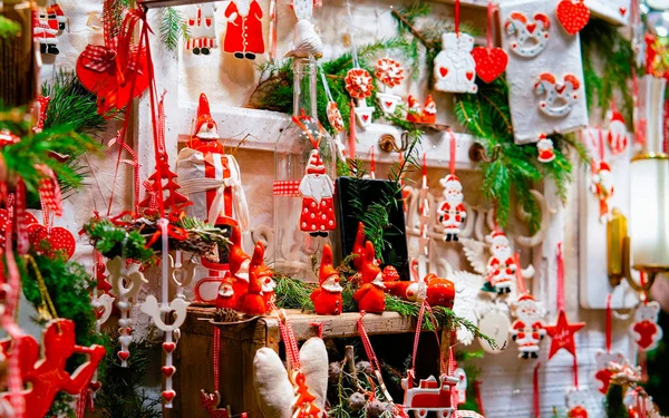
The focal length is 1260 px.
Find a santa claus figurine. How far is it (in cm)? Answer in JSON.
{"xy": [317, 198], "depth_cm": 156.7}
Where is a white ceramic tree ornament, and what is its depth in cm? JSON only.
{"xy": [124, 298], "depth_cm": 135.5}
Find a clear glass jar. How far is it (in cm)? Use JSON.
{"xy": [294, 172], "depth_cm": 164.2}
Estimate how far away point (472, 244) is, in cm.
187.4
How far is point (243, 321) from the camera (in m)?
1.409
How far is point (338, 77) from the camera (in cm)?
174.0
